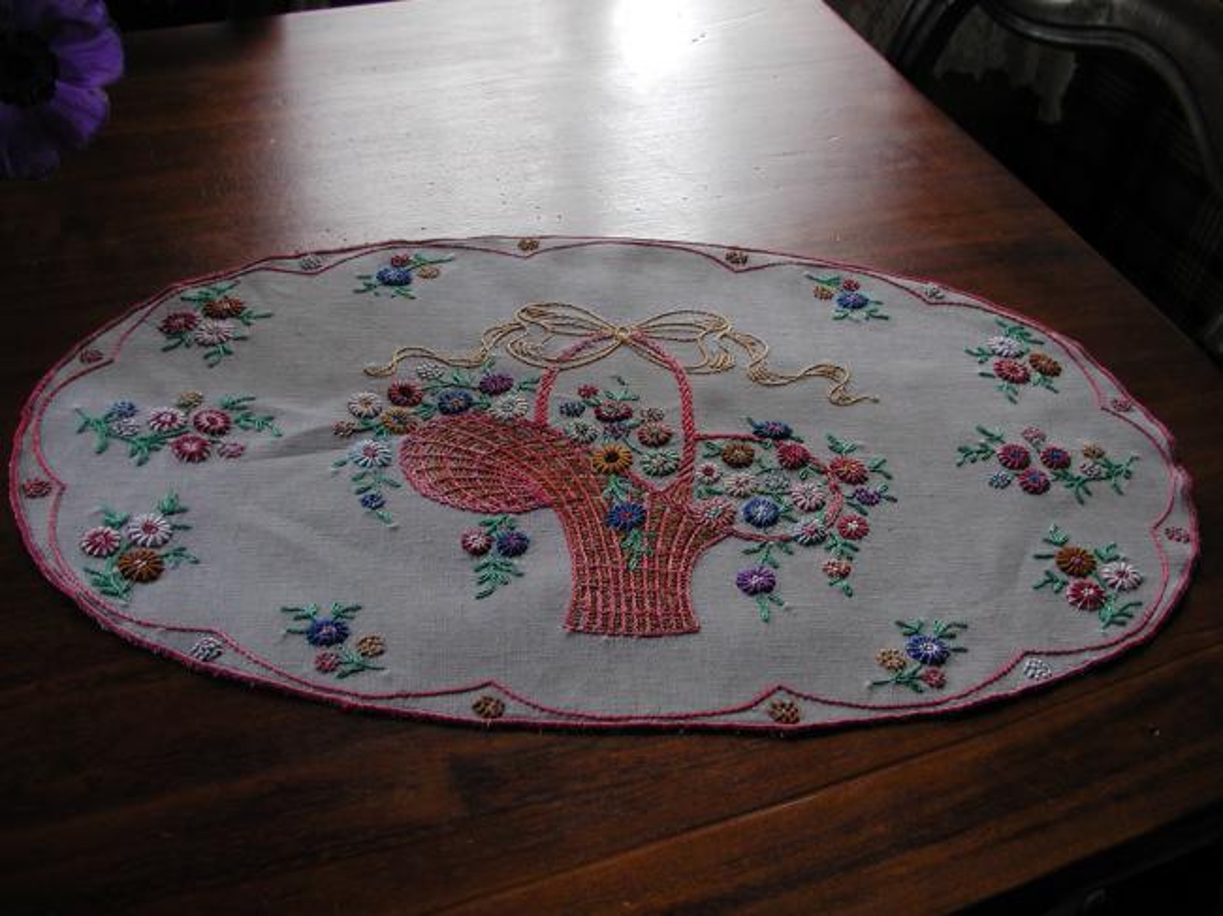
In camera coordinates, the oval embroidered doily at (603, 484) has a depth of 72.5 cm.
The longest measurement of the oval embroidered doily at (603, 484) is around 42.5 cm.
